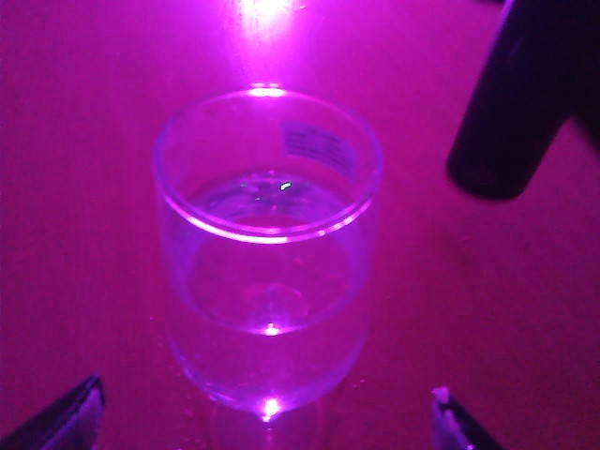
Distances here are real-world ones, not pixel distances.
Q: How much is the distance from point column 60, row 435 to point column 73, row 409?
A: approx. 0.006 meters
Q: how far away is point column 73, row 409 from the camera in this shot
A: approx. 0.085 meters
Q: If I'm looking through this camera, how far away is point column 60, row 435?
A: approx. 0.080 meters
